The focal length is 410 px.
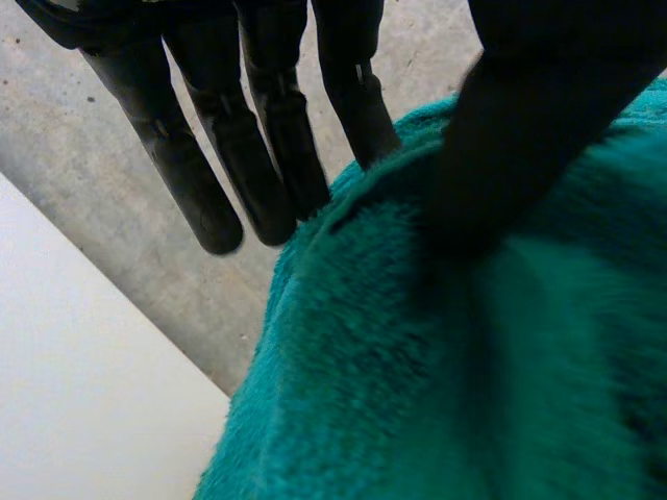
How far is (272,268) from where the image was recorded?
45.1 cm

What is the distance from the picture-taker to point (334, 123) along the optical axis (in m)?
0.439

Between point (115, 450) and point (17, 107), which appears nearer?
point (115, 450)

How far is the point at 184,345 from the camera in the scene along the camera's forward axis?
0.456m

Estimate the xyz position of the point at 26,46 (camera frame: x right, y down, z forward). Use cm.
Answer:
(-32.4, -21.9, 42.8)

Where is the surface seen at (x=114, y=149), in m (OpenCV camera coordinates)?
(-0.238, -0.112, 0.438)

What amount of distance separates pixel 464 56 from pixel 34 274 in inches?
19.05

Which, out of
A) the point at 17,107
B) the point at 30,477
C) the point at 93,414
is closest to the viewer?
the point at 30,477

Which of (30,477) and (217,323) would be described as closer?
(30,477)

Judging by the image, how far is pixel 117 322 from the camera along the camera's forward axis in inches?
16.02

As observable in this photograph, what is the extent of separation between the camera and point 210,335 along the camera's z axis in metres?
0.456

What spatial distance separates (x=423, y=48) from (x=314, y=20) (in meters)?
0.121

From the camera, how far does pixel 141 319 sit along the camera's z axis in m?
0.434

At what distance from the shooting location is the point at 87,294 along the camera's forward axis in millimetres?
404

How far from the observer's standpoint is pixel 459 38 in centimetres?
43.5

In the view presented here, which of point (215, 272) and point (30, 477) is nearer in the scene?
point (30, 477)

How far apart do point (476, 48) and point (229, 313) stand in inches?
15.51

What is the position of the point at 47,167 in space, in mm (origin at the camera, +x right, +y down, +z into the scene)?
(-311, -94, 439)

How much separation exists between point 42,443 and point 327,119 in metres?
0.374

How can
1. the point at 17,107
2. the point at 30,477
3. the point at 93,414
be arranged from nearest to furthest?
the point at 30,477
the point at 93,414
the point at 17,107

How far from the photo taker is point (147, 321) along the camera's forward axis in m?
0.438

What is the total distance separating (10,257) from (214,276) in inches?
7.31

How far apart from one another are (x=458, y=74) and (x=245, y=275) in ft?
1.042
